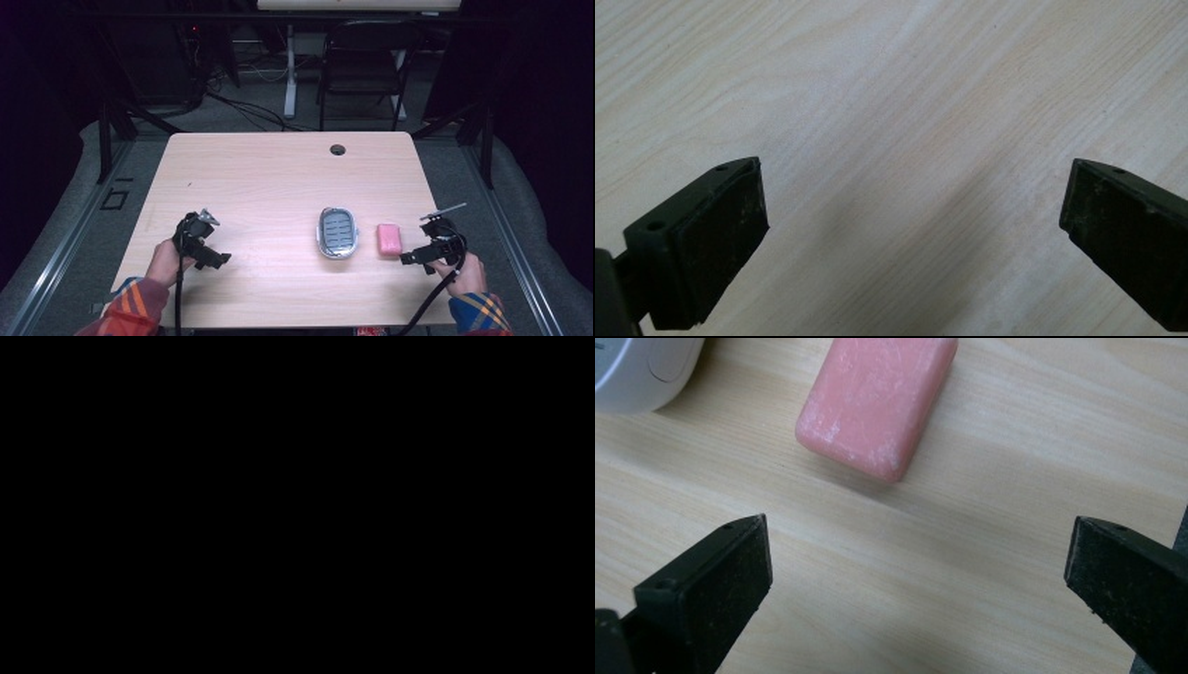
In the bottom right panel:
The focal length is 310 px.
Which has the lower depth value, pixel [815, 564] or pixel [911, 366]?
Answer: pixel [911, 366]
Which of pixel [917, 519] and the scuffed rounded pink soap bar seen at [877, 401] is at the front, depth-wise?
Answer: scuffed rounded pink soap bar seen at [877, 401]
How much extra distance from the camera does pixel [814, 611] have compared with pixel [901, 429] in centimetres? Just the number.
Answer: 3.2
